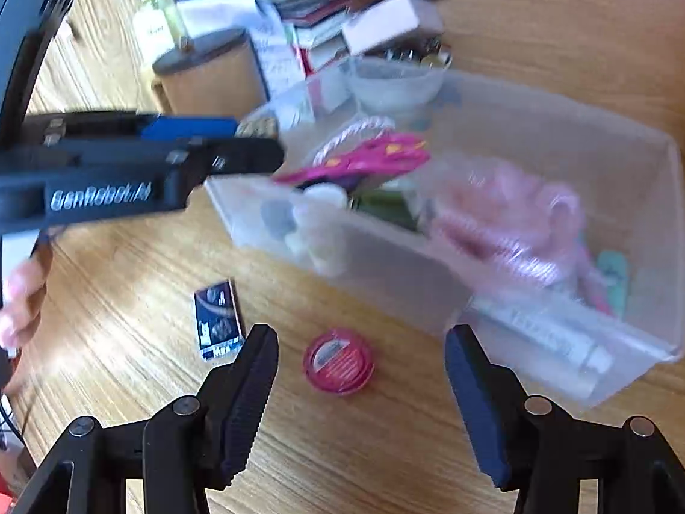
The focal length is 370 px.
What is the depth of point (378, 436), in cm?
15.9
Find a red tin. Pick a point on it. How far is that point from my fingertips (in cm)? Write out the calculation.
Where the fingertips would meet: at (361, 345), depth ≈ 12.9 cm
Red tin: at (339, 361), depth ≈ 18.0 cm
Ahead = object depth - fingertip depth = 18.0 - 12.9 = 5.1 cm
Right of the fingertips ≈ -1.1 cm
Down from the fingertips ≈ 2.3 cm
Straight-line distance = √(ahead² + right² + down²) = √(5.1² + (-1.1)² + 2.3²) = 5.7 cm
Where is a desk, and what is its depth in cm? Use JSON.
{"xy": [366, 505], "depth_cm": 13.6}
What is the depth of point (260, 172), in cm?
16.7
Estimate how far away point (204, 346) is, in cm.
19.7
